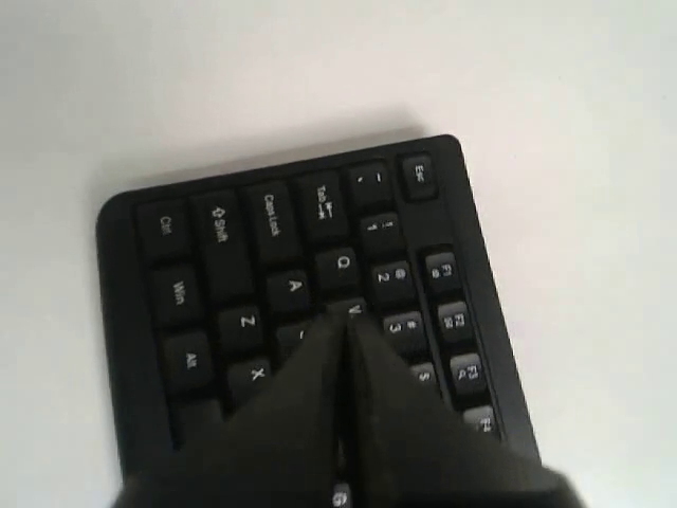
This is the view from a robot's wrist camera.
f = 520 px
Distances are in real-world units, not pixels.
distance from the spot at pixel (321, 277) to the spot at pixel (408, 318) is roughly 35 millimetres
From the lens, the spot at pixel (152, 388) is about 182 millimetres away.
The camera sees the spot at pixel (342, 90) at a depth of 217 millimetres.
